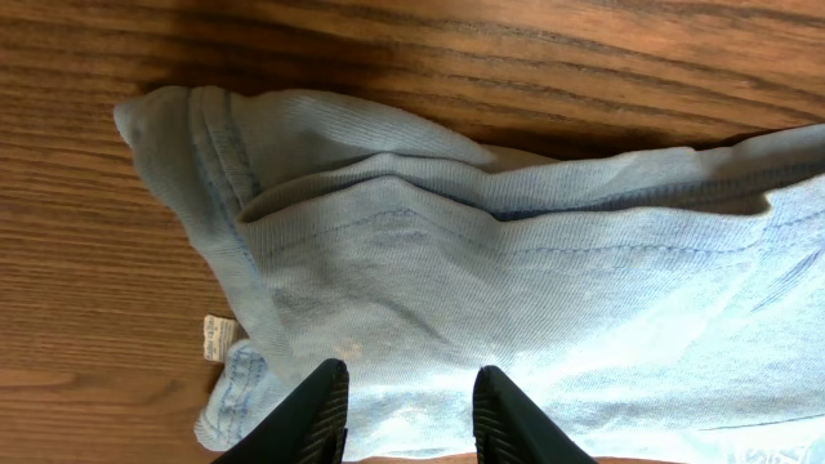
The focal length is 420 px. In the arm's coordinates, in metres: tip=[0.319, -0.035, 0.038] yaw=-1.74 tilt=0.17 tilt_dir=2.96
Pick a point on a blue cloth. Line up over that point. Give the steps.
Blue cloth: pixel (426, 255)
Where the gripper would land: (411, 277)
Offset right in the picture: about 0.004 m
Offset up in the picture: about 0.009 m
Picture right, in the arm's axes = (cos(yaw), sin(yaw)) = (cos(-1.74), sin(-1.74)) = (-0.168, -0.986)
Picture up, in the arm's axes = (-sin(yaw), cos(yaw)) = (0.986, -0.168)
Move = offset right * picture right + offset up * picture up = 0.004 * (-0.168, -0.986) + 0.009 * (0.986, -0.168) = (0.008, -0.005) m
New position = tip + move = (0.319, -0.035) + (0.008, -0.005) = (0.327, -0.040) m
Distance to move = sqrt(0.008^2 + (-0.005)^2) = 0.009 m
Lined up already (within 0.02 m)? 0.009 < 0.02, so yes
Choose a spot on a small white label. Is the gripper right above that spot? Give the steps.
Small white label: pixel (219, 328)
Where the gripper would land: (411, 277)
Offset right in the picture: about -0.071 m
Offset up in the picture: about -0.036 m
Picture right, in the arm's axes = (cos(yaw), sin(yaw)) = (cos(-1.74), sin(-1.74)) = (-0.168, -0.986)
Picture up, in the arm's axes = (-sin(yaw), cos(yaw)) = (0.986, -0.168)
Move = offset right * picture right + offset up * picture up = -0.071 * (-0.168, -0.986) + (-0.036) * (0.986, -0.168) = (-0.024, 0.076) m
New position = tip + move = (0.319, -0.035) + (-0.024, 0.076) = (0.295, 0.041) m
Distance to move = sqrt((-0.024)^2 + 0.076^2) = 0.080 m
Lined up (within 0.02 m)? 0.080 >= 0.02, so no
